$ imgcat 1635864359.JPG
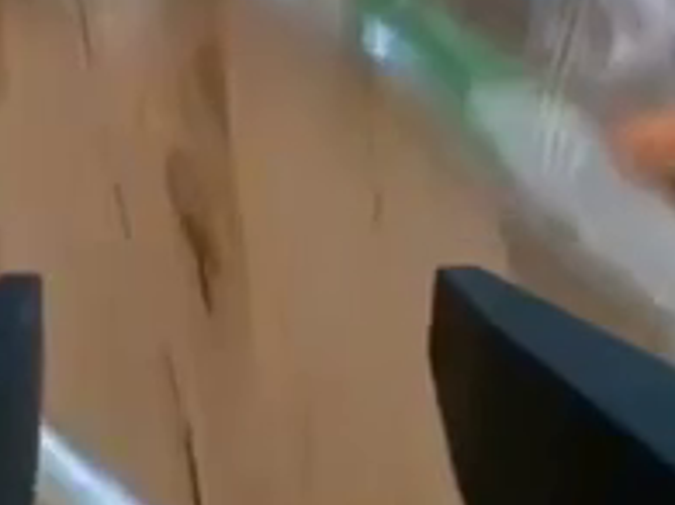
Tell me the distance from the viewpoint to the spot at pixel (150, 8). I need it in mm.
208
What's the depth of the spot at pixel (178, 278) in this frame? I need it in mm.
200
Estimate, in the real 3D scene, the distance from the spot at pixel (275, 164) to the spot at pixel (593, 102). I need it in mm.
54
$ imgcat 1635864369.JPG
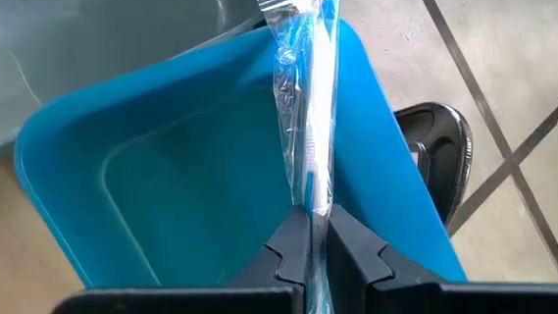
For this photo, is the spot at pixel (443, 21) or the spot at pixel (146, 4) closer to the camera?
spot at pixel (146, 4)
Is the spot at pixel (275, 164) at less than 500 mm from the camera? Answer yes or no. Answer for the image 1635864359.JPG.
Yes
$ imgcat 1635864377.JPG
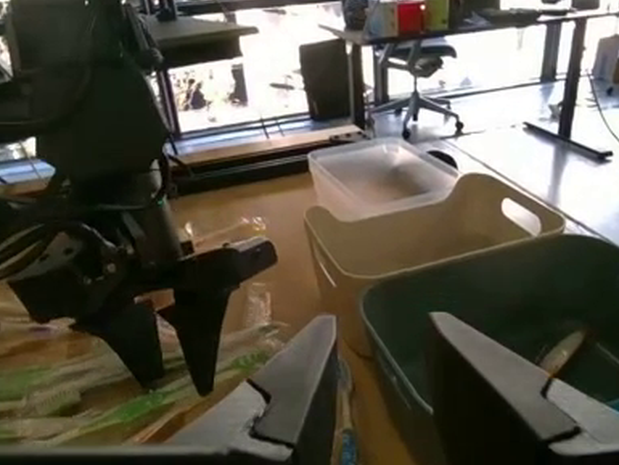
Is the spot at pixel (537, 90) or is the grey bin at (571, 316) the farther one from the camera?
spot at pixel (537, 90)
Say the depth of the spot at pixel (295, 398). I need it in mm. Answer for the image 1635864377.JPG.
68
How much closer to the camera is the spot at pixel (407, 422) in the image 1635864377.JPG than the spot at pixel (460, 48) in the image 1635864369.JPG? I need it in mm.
1216
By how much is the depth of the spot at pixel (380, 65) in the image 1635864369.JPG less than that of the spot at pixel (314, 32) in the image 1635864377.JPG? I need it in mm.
2345
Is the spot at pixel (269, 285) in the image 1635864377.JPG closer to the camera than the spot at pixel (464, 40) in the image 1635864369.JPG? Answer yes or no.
Yes
